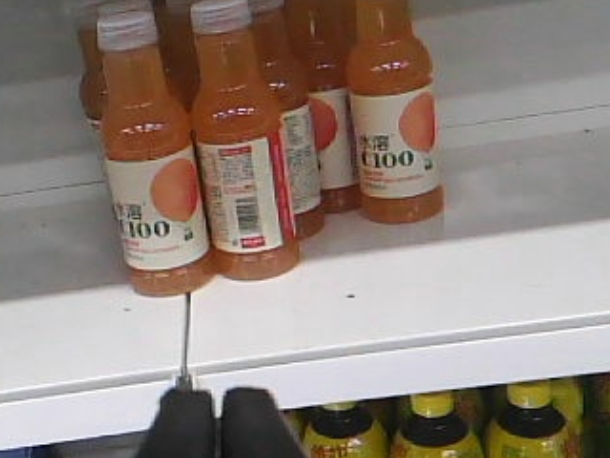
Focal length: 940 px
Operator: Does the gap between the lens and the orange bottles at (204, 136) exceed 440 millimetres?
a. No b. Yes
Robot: b
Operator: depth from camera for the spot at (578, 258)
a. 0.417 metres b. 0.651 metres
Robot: b
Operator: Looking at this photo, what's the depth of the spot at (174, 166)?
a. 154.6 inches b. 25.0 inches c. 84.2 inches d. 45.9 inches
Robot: b
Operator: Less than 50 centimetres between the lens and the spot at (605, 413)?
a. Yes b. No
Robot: b
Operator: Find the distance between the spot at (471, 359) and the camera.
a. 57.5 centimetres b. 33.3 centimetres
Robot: a
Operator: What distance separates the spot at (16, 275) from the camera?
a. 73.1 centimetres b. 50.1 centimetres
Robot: a
